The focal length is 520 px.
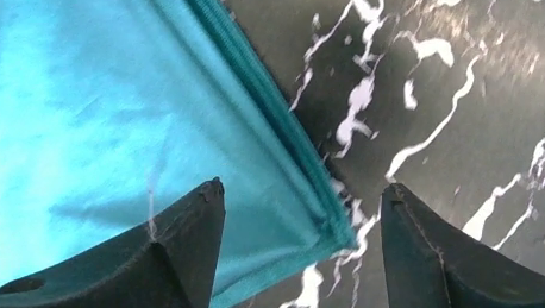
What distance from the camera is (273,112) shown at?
8.46 inches

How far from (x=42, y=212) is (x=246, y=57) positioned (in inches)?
4.76

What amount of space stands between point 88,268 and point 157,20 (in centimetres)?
14.6

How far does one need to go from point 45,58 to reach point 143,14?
0.159ft

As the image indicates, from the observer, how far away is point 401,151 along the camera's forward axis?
21.1 cm

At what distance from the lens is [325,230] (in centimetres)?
22.0

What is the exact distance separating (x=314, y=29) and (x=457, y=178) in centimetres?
8.6

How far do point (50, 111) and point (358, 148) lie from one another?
13.5cm

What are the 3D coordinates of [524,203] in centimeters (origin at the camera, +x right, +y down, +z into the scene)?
(10.6, 2.1, 20.7)

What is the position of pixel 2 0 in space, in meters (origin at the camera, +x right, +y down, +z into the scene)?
(-0.112, -0.064, 0.224)

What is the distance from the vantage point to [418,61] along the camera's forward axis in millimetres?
200

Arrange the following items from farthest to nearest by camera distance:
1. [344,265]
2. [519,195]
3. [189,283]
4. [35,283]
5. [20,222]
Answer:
[20,222] → [344,265] → [519,195] → [189,283] → [35,283]

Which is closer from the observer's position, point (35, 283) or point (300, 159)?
point (35, 283)

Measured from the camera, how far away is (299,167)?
0.718 ft

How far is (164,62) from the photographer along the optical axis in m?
0.219

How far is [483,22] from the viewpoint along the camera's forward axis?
19.1 centimetres

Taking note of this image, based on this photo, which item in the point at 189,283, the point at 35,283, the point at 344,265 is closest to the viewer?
the point at 35,283

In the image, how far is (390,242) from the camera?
117 mm

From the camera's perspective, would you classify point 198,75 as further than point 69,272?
Yes

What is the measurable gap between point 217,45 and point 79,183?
90 millimetres

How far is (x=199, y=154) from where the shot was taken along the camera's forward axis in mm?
227

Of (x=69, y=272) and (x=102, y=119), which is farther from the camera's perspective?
(x=102, y=119)

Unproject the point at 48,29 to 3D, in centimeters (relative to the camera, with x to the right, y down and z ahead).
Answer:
(-9.3, -5.3, 22.4)
